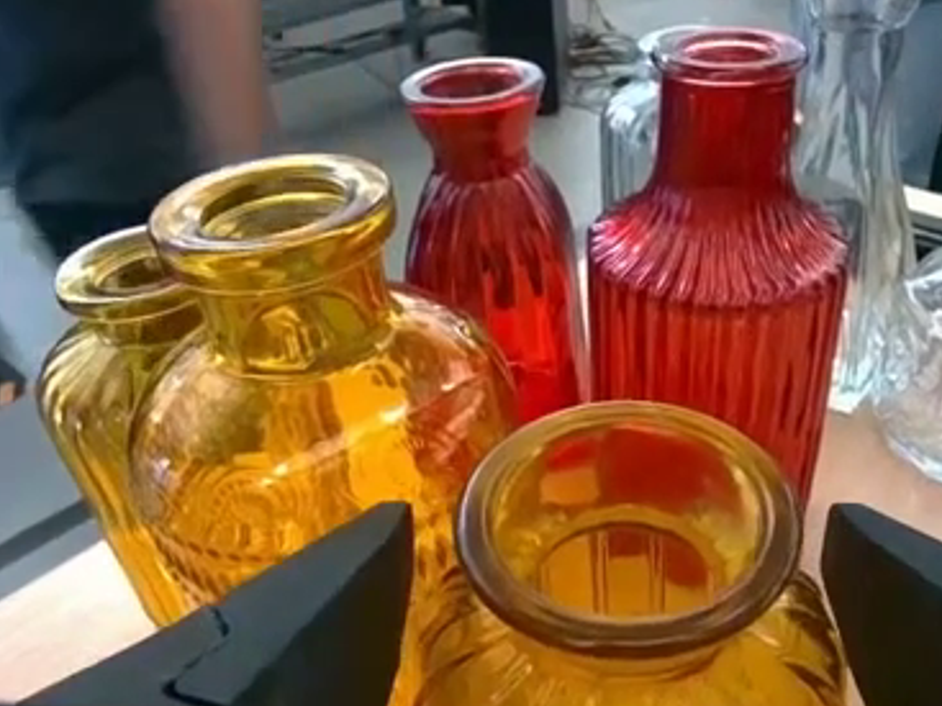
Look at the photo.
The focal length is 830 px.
> In a Ken Burns effect going from the red vase located at x=488, y=250 to the amber vase located at x=134, y=311, does the view drift right or left?
A) right
B) left
B)
> If the red vase located at x=488, y=250 were knocked directly away from the amber vase located at x=134, y=311, would it slide toward the right or left edge of the picture?
A) right
B) left
A)
